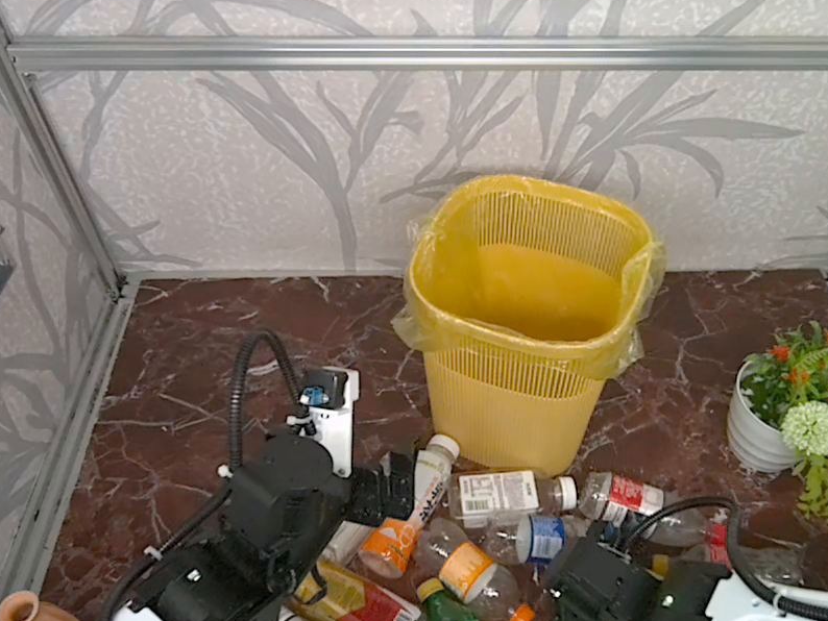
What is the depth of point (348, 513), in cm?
66.1
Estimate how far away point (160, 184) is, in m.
1.135
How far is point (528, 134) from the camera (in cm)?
108.2
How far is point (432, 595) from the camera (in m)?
0.862
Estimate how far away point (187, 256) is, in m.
1.243
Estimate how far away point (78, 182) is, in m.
1.107
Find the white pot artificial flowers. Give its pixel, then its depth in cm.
(788, 402), 90.5 cm
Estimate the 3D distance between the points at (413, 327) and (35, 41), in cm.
59.6
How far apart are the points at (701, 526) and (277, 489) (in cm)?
59.9
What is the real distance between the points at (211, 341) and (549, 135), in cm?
58.1
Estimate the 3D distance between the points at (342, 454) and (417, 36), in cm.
57.5
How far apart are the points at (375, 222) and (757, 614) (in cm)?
81.2
